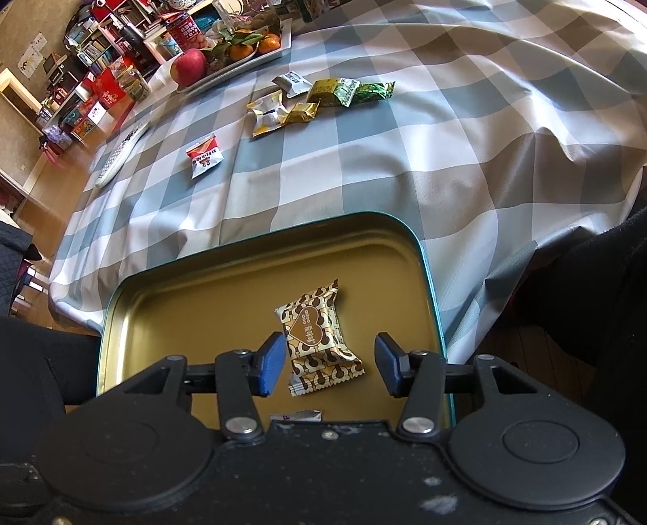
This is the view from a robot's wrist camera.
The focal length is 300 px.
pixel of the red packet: <204, 156>
